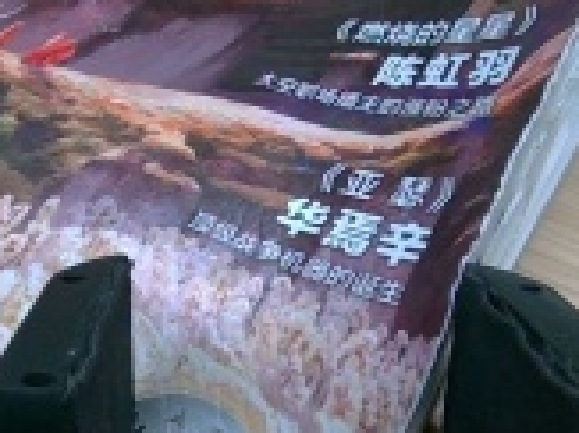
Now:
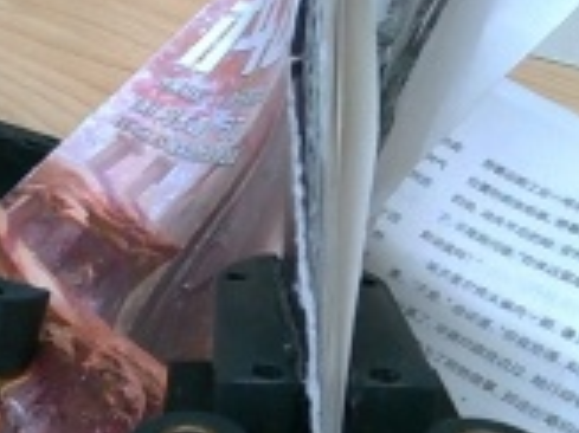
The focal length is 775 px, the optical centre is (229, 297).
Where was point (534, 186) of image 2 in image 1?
out of view
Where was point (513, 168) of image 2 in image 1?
out of view
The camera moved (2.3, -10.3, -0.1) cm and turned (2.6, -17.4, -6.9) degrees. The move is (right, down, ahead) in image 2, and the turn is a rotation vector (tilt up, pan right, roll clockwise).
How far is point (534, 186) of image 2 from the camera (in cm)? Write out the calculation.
Same point in image 1: out of view, so can't triangulate
Depth ≈ 21.3 cm
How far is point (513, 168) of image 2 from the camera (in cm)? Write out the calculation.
Same point in image 1: out of view, so can't triangulate
Depth ≈ 21.9 cm
